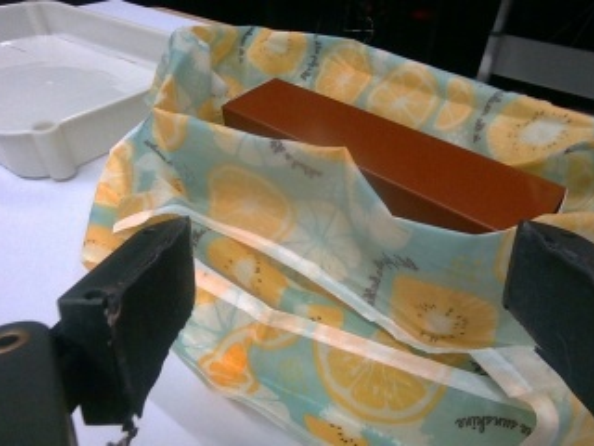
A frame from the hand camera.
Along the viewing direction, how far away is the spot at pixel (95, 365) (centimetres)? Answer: 6.6
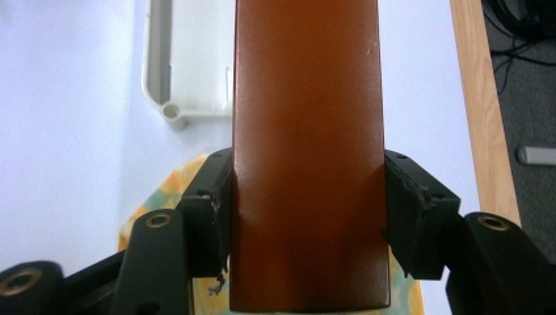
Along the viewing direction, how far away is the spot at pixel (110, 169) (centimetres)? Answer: 24.7
